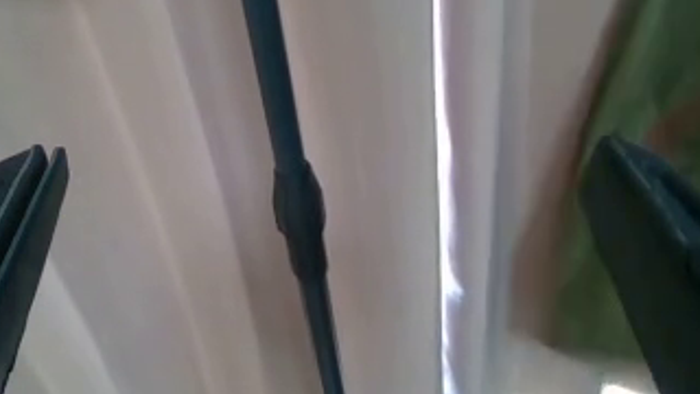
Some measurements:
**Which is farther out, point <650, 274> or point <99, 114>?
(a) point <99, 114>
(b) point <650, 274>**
a

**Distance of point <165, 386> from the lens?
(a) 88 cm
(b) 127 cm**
a

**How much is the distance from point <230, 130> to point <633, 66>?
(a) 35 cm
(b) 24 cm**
a

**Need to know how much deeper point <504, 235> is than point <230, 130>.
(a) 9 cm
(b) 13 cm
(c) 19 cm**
c

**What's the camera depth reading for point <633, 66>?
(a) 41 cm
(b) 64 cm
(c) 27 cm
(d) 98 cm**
b

